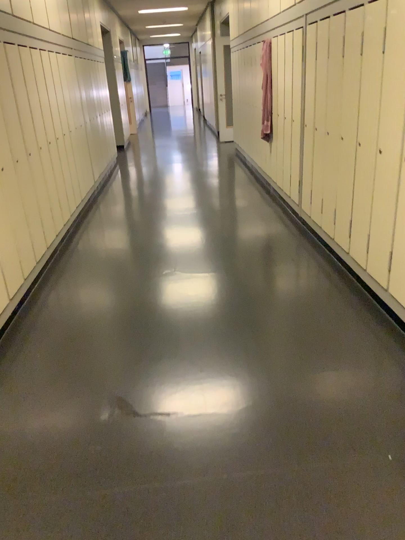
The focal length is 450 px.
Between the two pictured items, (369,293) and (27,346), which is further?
(369,293)

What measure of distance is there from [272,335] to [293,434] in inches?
31.1

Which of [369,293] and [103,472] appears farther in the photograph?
[369,293]

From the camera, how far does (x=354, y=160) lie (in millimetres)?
2947

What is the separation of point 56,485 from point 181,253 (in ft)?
7.93

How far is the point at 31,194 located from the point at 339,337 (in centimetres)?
246

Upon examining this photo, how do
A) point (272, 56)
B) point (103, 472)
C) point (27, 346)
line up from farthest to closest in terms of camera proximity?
point (272, 56) → point (27, 346) → point (103, 472)

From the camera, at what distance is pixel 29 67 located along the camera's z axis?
3680 mm

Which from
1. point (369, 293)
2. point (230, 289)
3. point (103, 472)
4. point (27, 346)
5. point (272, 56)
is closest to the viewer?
point (103, 472)

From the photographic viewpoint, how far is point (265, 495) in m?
1.66

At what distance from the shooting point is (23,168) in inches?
130

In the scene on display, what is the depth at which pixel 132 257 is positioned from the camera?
3936mm

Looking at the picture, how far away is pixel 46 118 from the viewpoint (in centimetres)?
403

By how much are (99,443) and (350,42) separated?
9.02 feet

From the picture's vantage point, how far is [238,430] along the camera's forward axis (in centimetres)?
197

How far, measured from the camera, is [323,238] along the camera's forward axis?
3.91 metres

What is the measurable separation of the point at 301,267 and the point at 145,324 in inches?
53.0

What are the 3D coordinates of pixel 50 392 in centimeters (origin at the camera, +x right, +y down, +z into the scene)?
(-78, 66, 231)

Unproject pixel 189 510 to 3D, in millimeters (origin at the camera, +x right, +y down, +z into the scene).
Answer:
(-43, 897, 1634)

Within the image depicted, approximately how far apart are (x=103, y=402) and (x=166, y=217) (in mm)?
2994

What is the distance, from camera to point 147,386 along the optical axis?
2.30 m

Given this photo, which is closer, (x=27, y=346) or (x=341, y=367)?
(x=341, y=367)

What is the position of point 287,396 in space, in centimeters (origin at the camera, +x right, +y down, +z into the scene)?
(41, 64, 216)
